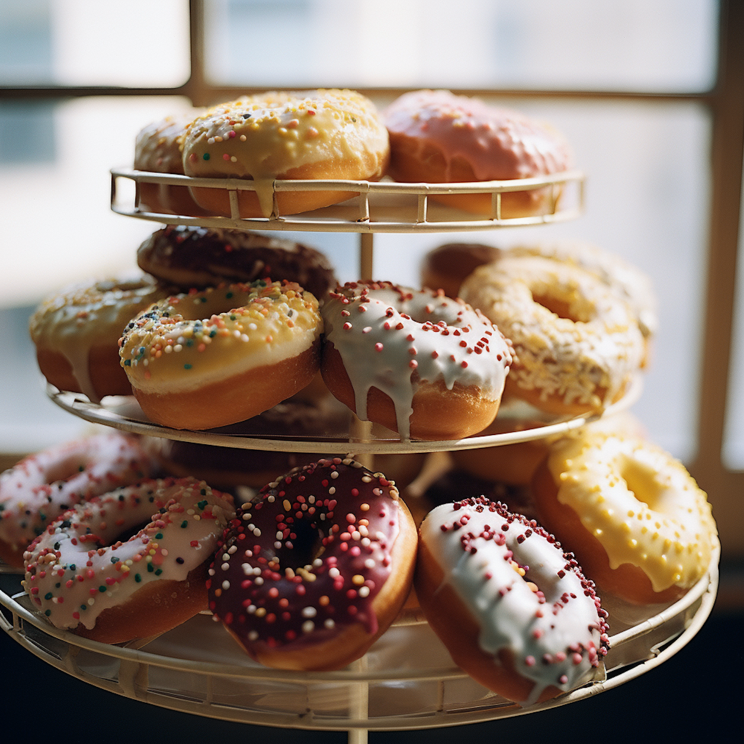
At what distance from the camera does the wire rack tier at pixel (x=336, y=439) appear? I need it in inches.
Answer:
approx. 18.9 in
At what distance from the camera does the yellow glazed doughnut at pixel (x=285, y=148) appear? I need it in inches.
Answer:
approx. 17.8 in
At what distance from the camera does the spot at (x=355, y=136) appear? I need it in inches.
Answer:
approx. 18.8 in
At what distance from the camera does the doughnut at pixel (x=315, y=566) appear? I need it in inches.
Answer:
approx. 17.7 in
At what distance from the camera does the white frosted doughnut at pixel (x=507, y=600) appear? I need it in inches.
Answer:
approx. 17.3 in
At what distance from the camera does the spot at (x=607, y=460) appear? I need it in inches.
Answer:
approx. 20.7 in
